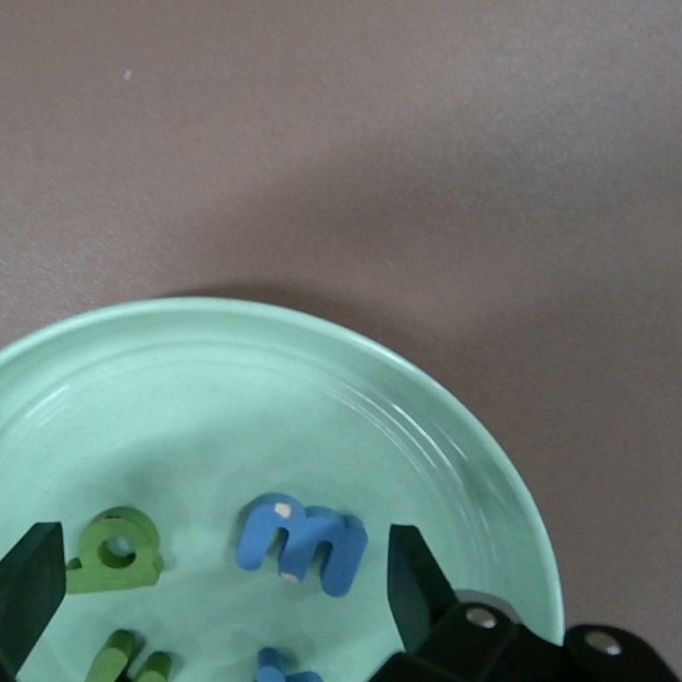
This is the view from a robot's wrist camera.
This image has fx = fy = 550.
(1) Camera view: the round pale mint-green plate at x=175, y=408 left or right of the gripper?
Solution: left
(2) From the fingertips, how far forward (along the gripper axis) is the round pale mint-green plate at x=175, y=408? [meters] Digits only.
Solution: 0.006
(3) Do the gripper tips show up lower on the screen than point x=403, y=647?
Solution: no
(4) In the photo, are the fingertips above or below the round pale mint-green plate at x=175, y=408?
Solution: below
